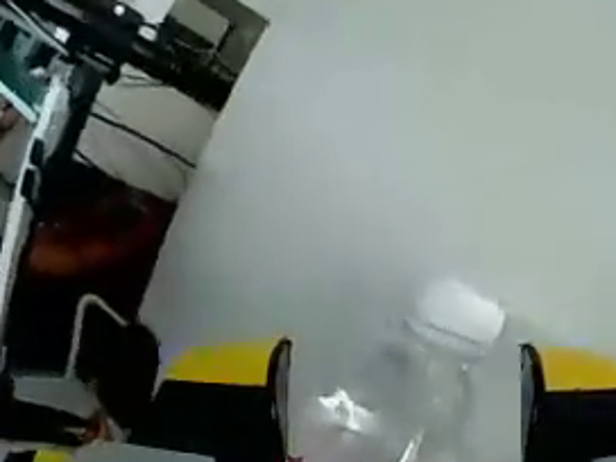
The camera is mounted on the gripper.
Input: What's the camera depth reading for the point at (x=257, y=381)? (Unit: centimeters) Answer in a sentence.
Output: The range from the camera to the point at (x=257, y=381) is 9.4 cm.
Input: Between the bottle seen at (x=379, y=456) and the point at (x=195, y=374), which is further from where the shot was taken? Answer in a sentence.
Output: Checking the point at (x=195, y=374) against the bottle seen at (x=379, y=456), the farther from the camera turns out to be the bottle seen at (x=379, y=456).
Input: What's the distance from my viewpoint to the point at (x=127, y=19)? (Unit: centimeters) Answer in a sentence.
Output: The distance between the lens and the point at (x=127, y=19) is 45.4 cm.
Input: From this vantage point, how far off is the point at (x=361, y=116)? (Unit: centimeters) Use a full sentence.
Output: The distance from the camera to the point at (x=361, y=116) comes out to 26.5 cm.
